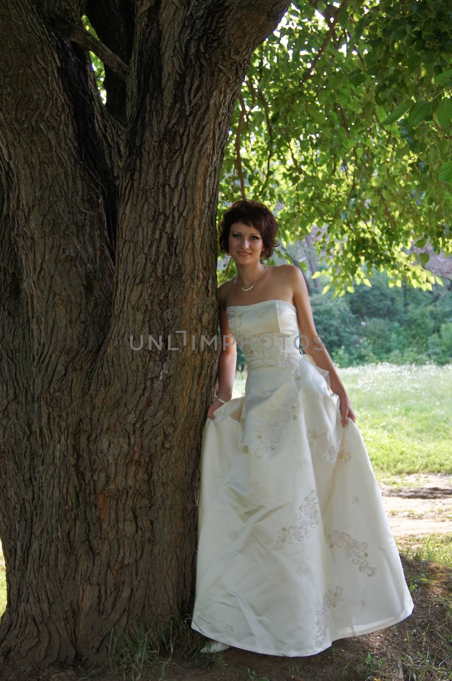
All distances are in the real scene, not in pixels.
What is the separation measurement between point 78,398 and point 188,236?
911mm

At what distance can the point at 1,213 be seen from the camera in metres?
3.21

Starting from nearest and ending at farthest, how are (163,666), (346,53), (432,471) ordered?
(163,666) < (346,53) < (432,471)

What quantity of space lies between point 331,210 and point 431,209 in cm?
125

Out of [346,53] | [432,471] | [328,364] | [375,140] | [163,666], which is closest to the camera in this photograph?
[163,666]

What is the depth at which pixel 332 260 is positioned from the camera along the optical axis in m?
7.27

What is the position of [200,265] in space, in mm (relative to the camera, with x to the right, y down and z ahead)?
(-122, -352, 2951)

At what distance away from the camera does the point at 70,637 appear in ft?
9.70

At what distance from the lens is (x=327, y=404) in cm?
317

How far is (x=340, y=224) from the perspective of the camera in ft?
19.5

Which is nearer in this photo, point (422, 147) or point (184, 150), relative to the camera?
point (184, 150)

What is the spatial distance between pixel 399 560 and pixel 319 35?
438 centimetres

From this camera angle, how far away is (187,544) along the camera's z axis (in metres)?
3.07

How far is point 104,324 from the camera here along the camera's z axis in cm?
302

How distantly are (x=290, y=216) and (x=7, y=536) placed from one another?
14.0ft

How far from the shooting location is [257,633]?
2.82 metres

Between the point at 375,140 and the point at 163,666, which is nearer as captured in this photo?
the point at 163,666

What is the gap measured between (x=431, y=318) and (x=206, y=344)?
1748 centimetres

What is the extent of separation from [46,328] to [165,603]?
143 centimetres

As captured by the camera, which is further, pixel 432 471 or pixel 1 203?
pixel 432 471

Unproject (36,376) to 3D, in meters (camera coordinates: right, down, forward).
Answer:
(-0.91, 0.17, 3.01)

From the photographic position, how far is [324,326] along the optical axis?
19.7 meters

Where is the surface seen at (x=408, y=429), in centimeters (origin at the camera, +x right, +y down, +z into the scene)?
(297, 145, 1020)
